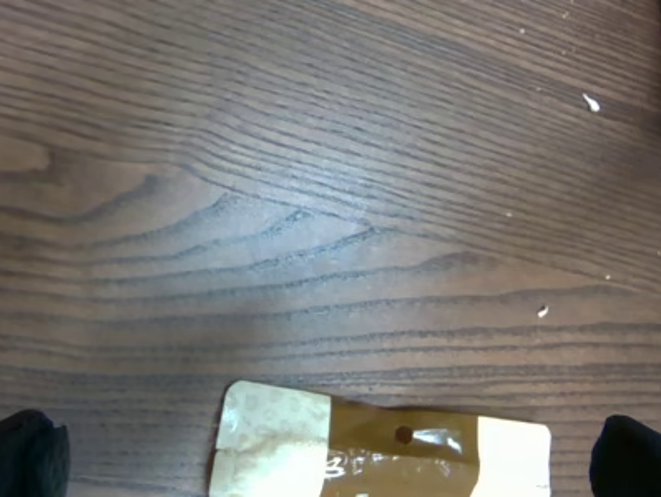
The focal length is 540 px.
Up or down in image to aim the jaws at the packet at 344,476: Down
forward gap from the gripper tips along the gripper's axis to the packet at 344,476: 0.084 m
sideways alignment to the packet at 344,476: Right: 0.012 m
